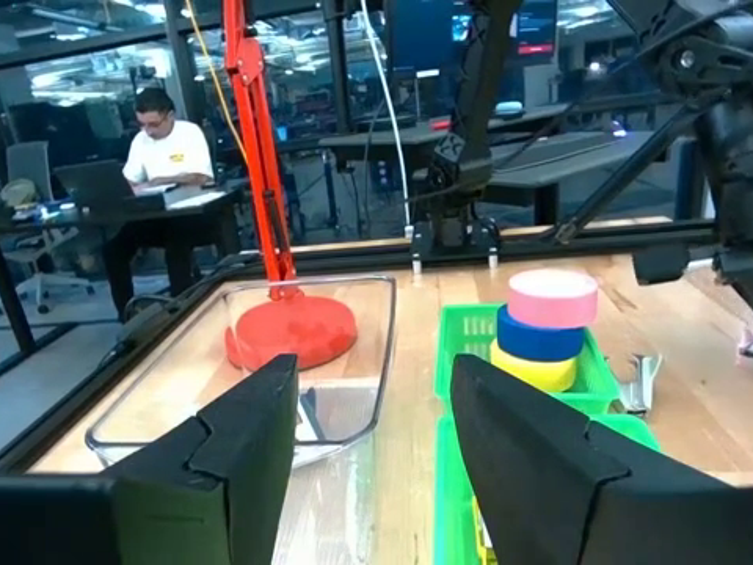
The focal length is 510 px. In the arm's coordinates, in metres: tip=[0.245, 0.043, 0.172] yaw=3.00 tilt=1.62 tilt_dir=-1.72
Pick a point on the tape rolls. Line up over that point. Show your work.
Tape rolls: pixel (551, 298)
Spot straight below the gripper: below the image
Gap right in the image ≈ 0.141 m
Gap up in the image ≈ 0.243 m
Image right, in the arm's axes = (cos(yaw), sin(yaw)) = (cos(3.00), sin(3.00)) = (-0.990, 0.141)
Image up, in the arm's axes = (-sin(yaw), cos(yaw)) = (-0.141, -0.990)
Move = gap right * image right + gap up * image up = 0.141 * (-0.990, 0.141) + 0.243 * (-0.141, -0.990) = (-0.174, -0.221) m
New position = tip + move = (0.245, 0.043) + (-0.174, -0.221) = (0.071, -0.178) m
Length of the move = sqrt((-0.174)^2 + (-0.221)^2) = 0.281 m
Lined up before moving (within 0.02 m)? 0.281 >= 0.02, so no
